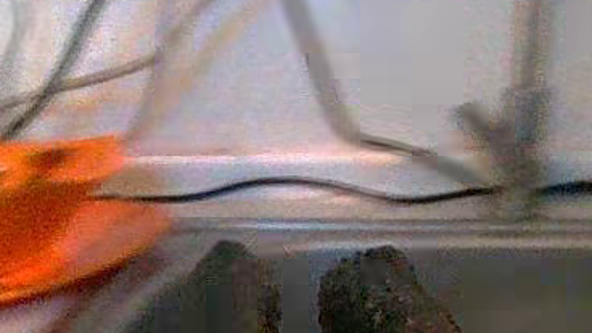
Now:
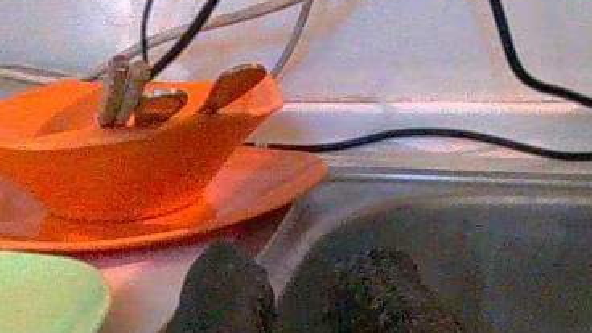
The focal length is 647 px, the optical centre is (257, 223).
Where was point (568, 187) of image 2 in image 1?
[392, 231]
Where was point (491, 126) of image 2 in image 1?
[334, 174]
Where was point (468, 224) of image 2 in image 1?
[305, 268]
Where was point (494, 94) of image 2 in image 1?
[331, 146]
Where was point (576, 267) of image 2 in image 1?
hidden
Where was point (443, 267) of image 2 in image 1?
[284, 308]
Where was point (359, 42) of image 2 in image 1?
[210, 99]
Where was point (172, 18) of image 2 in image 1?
[33, 78]
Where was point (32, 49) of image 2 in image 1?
out of view
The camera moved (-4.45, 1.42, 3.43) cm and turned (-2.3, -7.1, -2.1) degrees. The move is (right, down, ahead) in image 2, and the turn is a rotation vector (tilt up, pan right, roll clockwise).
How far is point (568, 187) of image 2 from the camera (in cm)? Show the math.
Same point in image 1: (392, 231)
Lens distortion: small
Without the rotation = (392, 231) rotated by (2.3, 7.1, 2.1) degrees = (478, 211)
Parallax in x = 478 - 568 = -90 px
Pixels from centre = 478 - 257 = 221 px
Depth = (focal length · move right - pixels from centre · move ahead) / parallax = (647 · (-4.45) - 221 · 3.43) / (-90) = (-2879.15 - 758.03) / (-90) = -3637.18 / (-90) = 40.4 cm
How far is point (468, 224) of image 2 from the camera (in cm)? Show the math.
Same point in image 1: (305, 268)
Lens distortion: small
Without the rotation = (305, 268) rotated by (2.3, 7.1, 2.1) degrees = (385, 246)
Parallax in x = 385 - 468 = -83 px
Pixels from centre = 385 - 257 = 128 px
Depth = (focal length · move right - pixels from centre · move ahead) / parallax = (647 · (-4.45) - 128 · 3.43) / (-83) = (-2879.15 - 439.04) / (-83) = -3318.19 / (-83) = 40.0 cm
